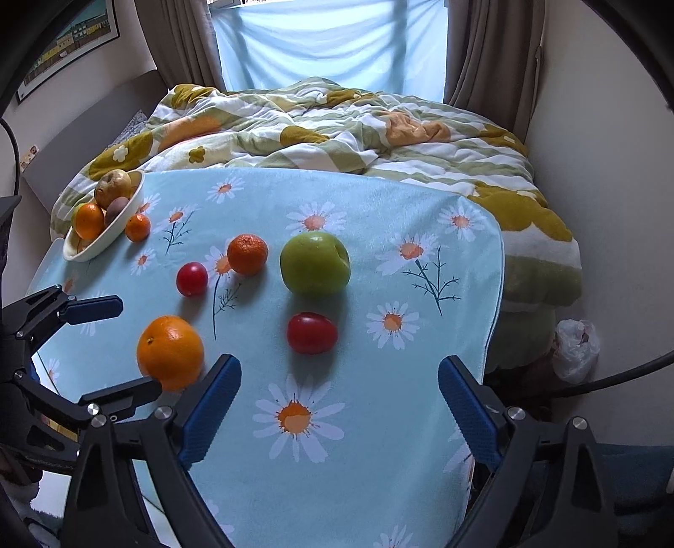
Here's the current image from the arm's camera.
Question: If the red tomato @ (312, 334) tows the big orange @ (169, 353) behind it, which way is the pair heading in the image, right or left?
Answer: Right.

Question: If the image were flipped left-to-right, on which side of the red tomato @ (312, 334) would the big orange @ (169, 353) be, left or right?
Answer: Right.

